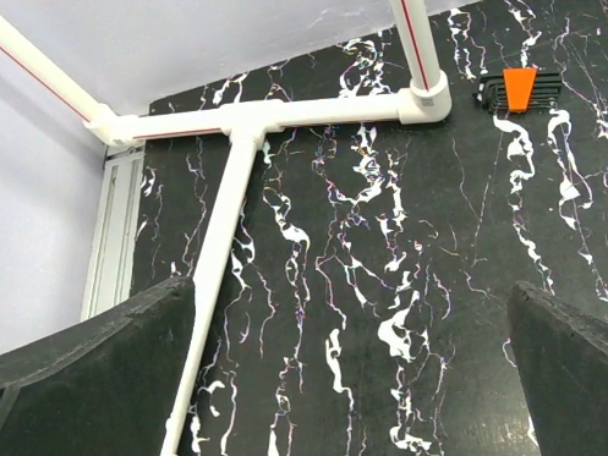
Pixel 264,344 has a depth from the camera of 46.1 centimetres.
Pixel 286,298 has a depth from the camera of 47.3 centimetres.
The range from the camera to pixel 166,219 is 56.8 centimetres.
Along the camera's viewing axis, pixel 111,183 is 66.3 centimetres out.
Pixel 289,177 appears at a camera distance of 53.4 centimetres.
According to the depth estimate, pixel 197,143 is 60.2 centimetres from the camera.
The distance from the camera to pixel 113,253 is 60.5 centimetres.
